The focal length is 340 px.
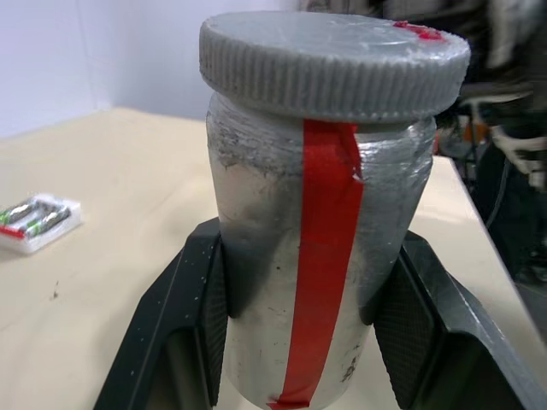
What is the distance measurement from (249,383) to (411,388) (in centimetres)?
4.3

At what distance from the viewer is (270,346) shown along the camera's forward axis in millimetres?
76

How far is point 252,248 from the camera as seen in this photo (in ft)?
0.214

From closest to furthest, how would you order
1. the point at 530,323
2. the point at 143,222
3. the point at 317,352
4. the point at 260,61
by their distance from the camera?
the point at 260,61 → the point at 317,352 → the point at 530,323 → the point at 143,222

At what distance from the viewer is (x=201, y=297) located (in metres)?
0.062

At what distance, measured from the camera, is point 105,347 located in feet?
0.746

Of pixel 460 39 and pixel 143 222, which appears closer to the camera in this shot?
pixel 460 39

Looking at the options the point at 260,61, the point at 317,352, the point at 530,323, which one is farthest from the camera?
the point at 530,323

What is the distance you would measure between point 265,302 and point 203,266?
0.015 m

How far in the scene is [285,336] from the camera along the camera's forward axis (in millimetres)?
73

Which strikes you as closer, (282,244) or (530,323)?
(282,244)

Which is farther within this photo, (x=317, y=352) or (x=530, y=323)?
(x=530, y=323)

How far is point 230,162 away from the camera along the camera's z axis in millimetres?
61

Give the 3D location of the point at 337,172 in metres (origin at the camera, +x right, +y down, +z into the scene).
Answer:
(0.011, -0.006, 0.056)

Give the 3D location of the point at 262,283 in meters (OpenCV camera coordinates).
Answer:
(-0.002, 0.016, 0.068)

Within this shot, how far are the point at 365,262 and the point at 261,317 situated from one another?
0.085ft

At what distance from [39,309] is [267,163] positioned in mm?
276

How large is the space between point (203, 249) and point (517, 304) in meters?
0.325

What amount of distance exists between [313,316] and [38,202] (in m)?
0.379

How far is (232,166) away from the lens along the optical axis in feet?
0.199

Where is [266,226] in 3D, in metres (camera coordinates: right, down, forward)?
(-0.001, 0.004, 0.061)

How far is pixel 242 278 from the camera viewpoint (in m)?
0.071

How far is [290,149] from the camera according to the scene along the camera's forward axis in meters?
0.056
